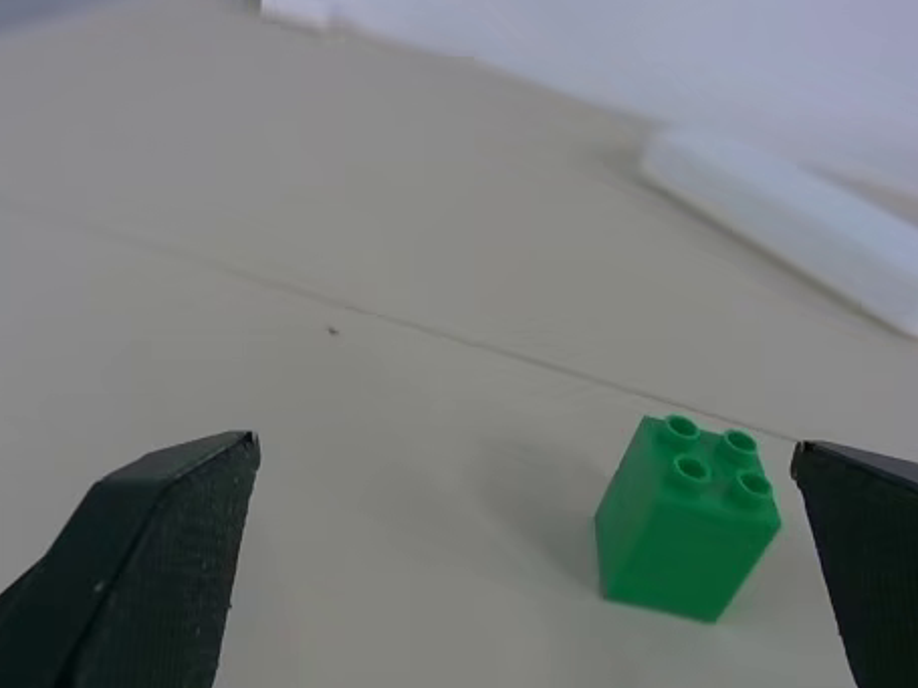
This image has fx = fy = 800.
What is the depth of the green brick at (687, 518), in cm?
19.3
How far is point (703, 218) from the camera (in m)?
0.428
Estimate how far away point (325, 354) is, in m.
0.245
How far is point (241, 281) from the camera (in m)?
0.269
